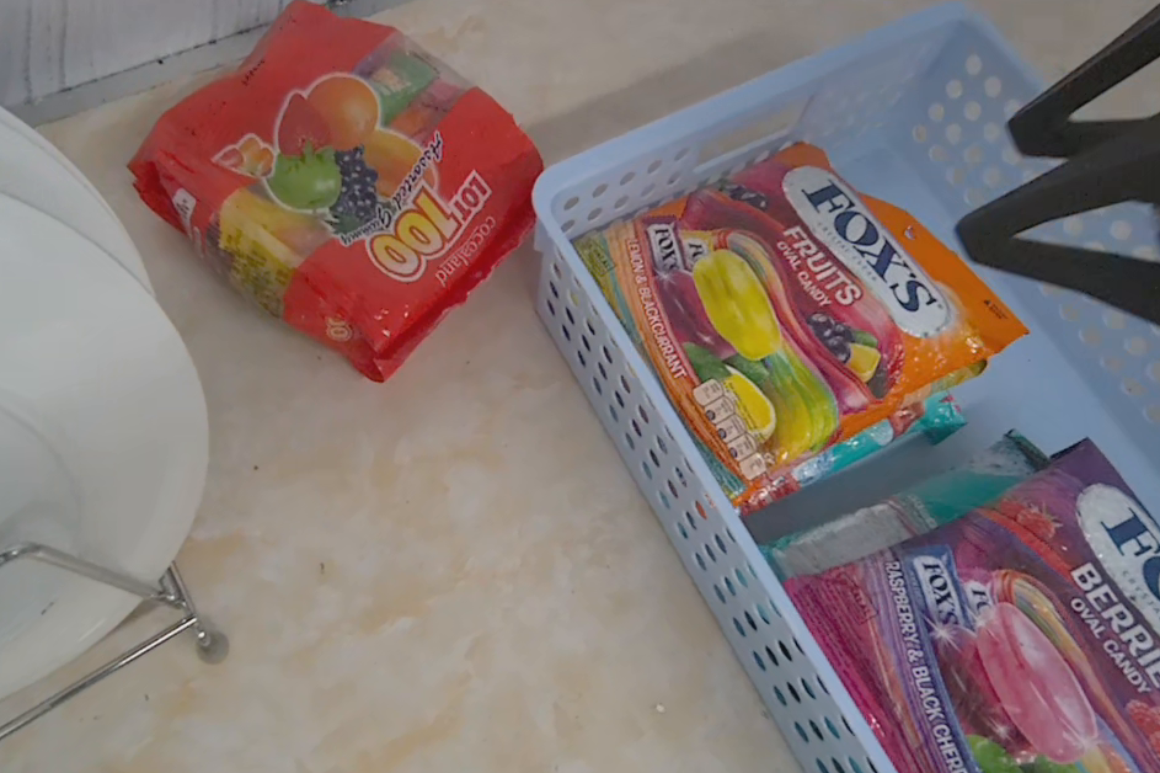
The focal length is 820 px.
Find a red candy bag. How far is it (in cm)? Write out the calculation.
Location: (338, 171)
Endpoints: (235, 73), (469, 290)
Span in the image = sqrt((469 - 235)^2 + (290 - 73)^2) = 319 px
Real span ≈ 15.1 cm
Depth = focal length * real span / span in the image = 820 * 15.1 / 319 = 38.8 cm
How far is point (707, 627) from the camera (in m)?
0.365
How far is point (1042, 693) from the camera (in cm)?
29.2
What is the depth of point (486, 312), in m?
0.420
